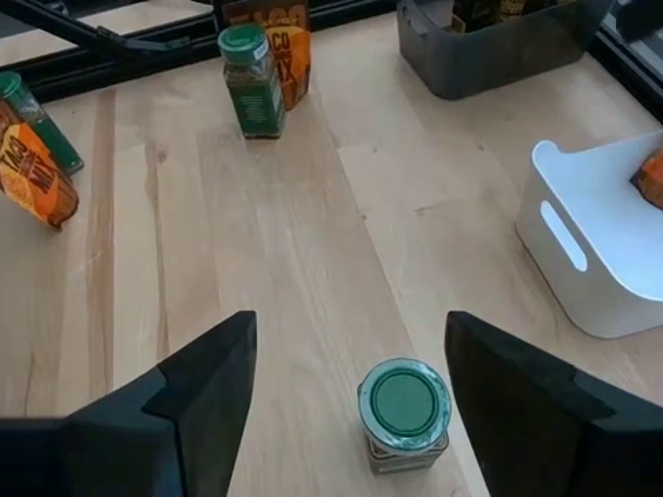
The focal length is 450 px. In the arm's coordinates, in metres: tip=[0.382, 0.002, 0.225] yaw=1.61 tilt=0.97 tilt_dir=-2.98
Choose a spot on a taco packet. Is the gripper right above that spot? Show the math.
Taco packet: pixel (10, 156)
Where the gripper would land: (380, 437)
Error right in the image ~ -0.305 m
Error up in the image ~ 0.244 m
Image right, in the arm's axes = (cos(yaw), sin(yaw)) = (cos(1.61), sin(1.61)) = (-0.039, 0.999)
Image up, in the arm's axes = (-sin(yaw), cos(yaw)) = (-0.999, -0.039)
Move = error right * image right + error up * image up = -0.305 * (-0.039, 0.999) + 0.244 * (-0.999, -0.039) = (-0.232, -0.314) m
Target = tip + move = (0.382, 0.002) + (-0.232, -0.314) = (0.150, -0.312) m
Distance to move = sqrt((-0.232)**2 + (-0.314)**2) = 0.390 m
Lined up (within 0.02 m)? 0.390 >= 0.02, so no
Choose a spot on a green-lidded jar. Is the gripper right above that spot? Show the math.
Green-lidded jar: pixel (4, 84)
Where the gripper would land: (380, 437)
Error right in the image ~ -0.312 m
Error up in the image ~ 0.306 m
Image right, in the arm's axes = (cos(yaw), sin(yaw)) = (cos(1.61), sin(1.61)) = (-0.039, 0.999)
Image up, in the arm's axes = (-sin(yaw), cos(yaw)) = (-0.999, -0.039)
Move = error right * image right + error up * image up = -0.312 * (-0.039, 0.999) + 0.306 * (-0.999, -0.039) = (-0.294, -0.324) m
Target = tip + move = (0.382, 0.002) + (-0.294, -0.324) = (0.088, -0.322) m
Distance to move = sqrt((-0.294)**2 + (-0.324)**2) = 0.438 m
Lined up (within 0.02 m)? 0.438 >= 0.02, so no
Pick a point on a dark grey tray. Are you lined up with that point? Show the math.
Dark grey tray: pixel (470, 62)
Where the gripper would land: (380, 437)
Error right in the image ~ 0.115 m
Error up in the image ~ 0.349 m
Image right, in the arm's axes = (cos(yaw), sin(yaw)) = (cos(1.61), sin(1.61)) = (-0.039, 0.999)
Image up, in the arm's axes = (-sin(yaw), cos(yaw)) = (-0.999, -0.039)
Move = error right * image right + error up * image up = 0.115 * (-0.039, 0.999) + 0.349 * (-0.999, -0.039) = (-0.353, 0.101) m
Target = tip + move = (0.382, 0.002) + (-0.353, 0.101) = (0.029, 0.103) m
Distance to move = sqrt((-0.353)**2 + 0.101**2) = 0.367 m
Lined up (within 0.02 m)? 0.367 >= 0.02, so no
